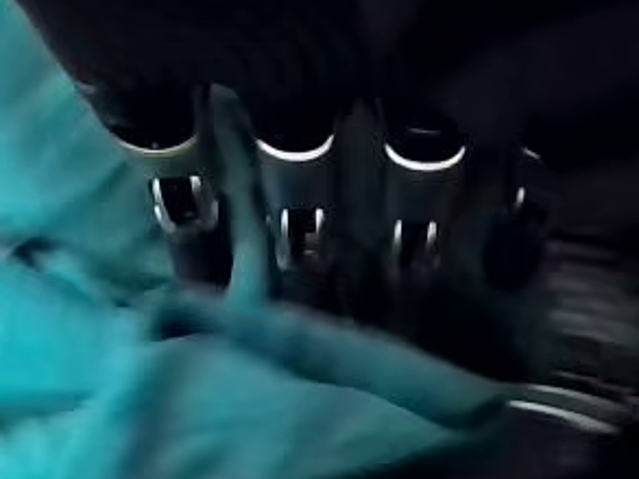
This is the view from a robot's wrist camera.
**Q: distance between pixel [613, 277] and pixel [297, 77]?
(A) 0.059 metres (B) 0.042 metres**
B

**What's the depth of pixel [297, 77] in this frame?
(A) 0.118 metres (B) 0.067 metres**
B

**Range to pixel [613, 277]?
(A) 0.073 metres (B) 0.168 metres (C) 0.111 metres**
A

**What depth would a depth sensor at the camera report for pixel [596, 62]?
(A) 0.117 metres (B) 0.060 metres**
B

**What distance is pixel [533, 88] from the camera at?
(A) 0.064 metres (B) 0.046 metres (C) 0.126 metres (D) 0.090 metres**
A

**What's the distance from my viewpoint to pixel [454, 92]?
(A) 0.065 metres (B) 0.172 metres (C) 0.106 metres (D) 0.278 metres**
A

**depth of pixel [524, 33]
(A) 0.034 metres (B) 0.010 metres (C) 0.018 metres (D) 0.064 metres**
D

